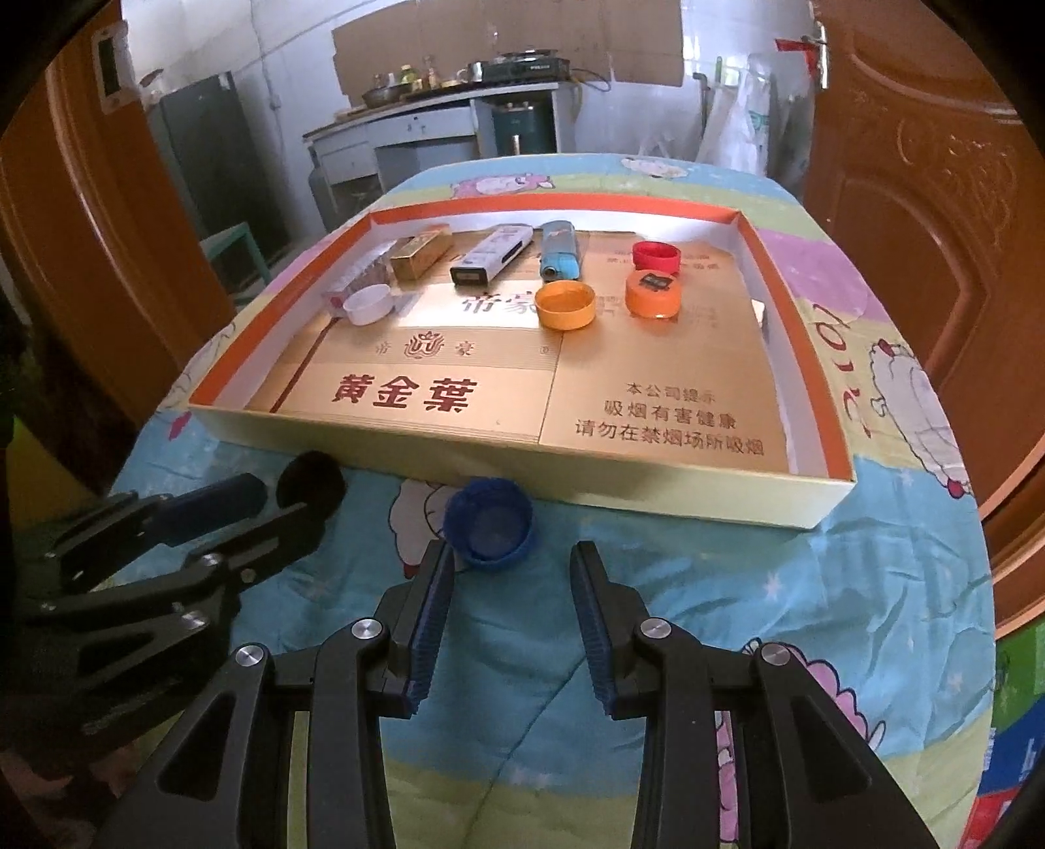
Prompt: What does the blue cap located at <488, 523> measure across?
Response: 1.2 in

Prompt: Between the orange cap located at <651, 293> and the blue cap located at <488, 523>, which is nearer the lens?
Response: the blue cap

